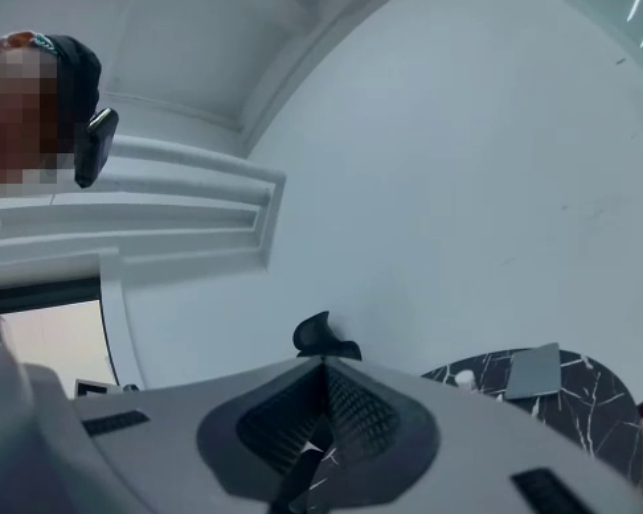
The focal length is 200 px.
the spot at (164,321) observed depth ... 87 centimetres
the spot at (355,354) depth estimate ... 78 centimetres
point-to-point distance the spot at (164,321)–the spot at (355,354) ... 97 centimetres
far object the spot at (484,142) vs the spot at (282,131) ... the spot at (282,131)
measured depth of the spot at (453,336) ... 68 centimetres
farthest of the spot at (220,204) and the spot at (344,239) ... the spot at (220,204)
